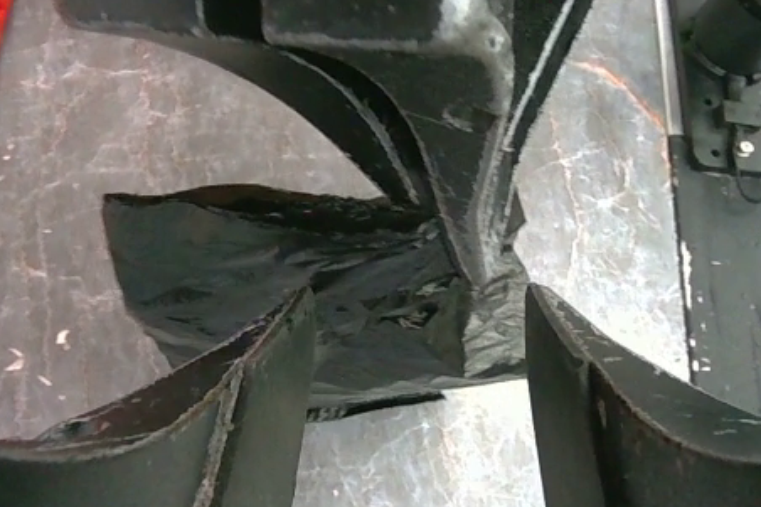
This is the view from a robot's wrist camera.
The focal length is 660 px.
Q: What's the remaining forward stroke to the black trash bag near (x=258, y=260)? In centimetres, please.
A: 0.9 cm
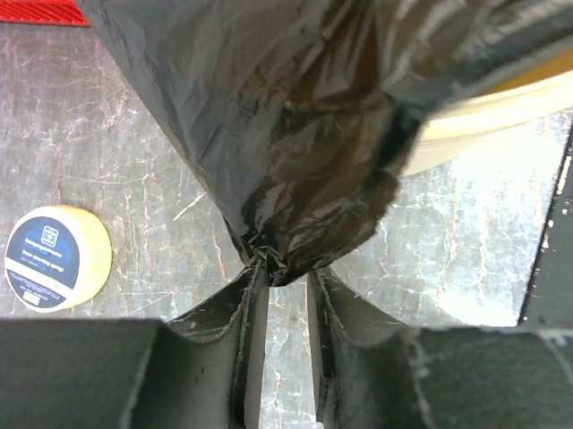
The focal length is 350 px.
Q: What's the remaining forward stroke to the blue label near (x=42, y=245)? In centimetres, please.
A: 12.6 cm
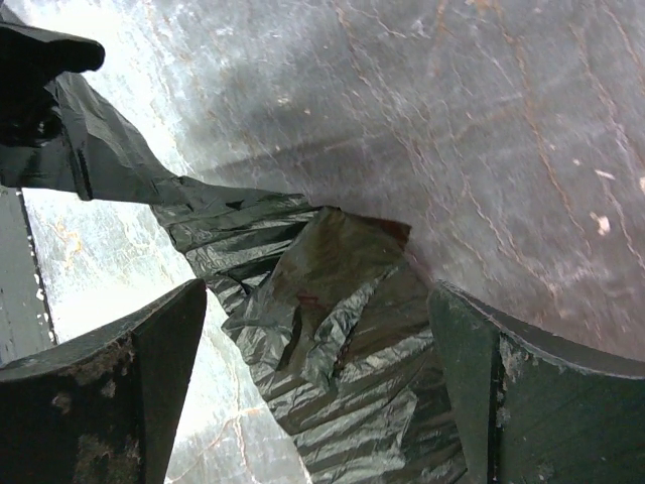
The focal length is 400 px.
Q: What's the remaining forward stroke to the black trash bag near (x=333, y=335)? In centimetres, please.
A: 1.6 cm
